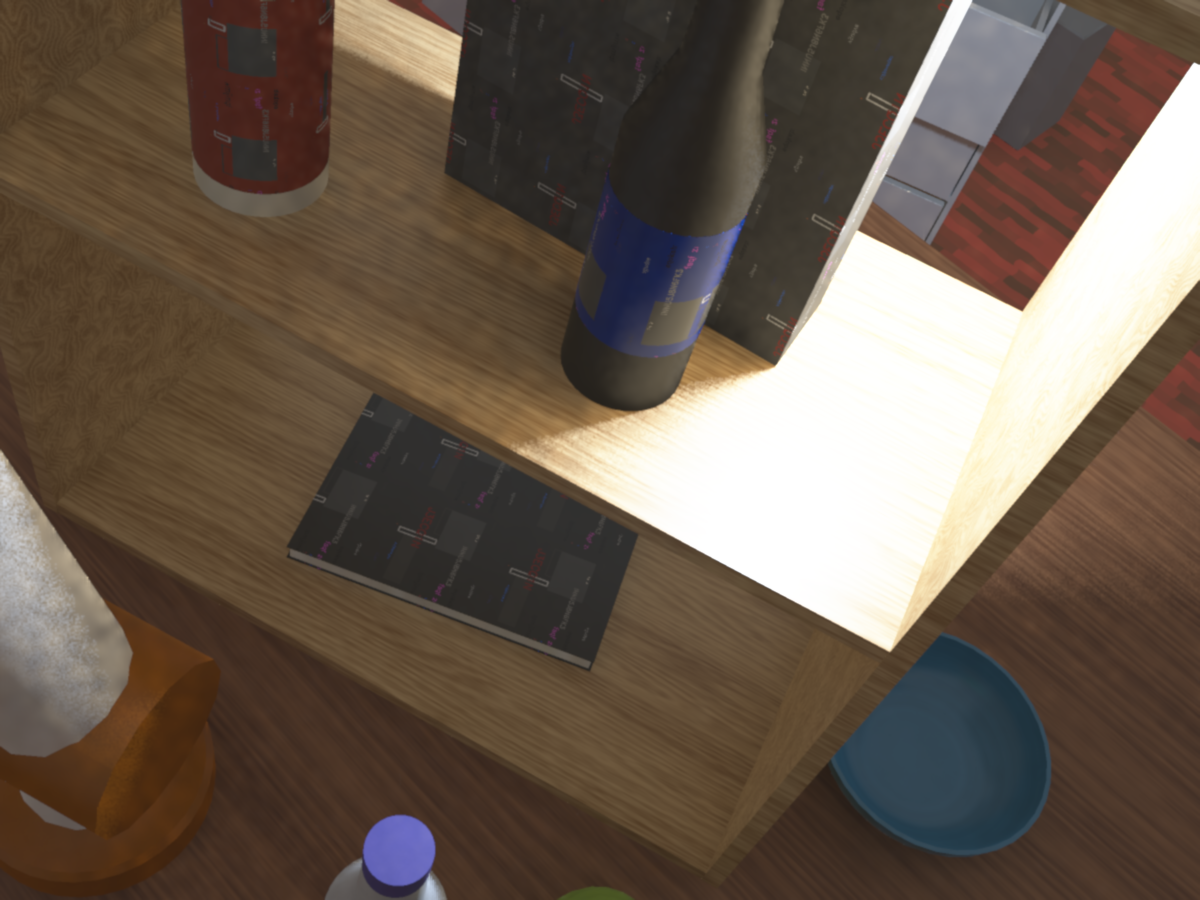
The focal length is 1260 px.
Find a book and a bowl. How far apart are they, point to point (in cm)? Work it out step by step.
Book: pixel (464, 537), depth ≈ 87.3 cm
Bowl: pixel (949, 756), depth ≈ 87.3 cm
Offset in the image plane ≈ 36.7 cm
Depth offset = 87.3 − 87.3 = 0.0 cm
Straight-line distance = √(offset in the image plane² + depth offset²) = √(36.7² + 0.0²) = 36.7 cm
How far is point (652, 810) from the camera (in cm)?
80.0
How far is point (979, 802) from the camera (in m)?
0.85
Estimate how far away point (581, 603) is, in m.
0.86
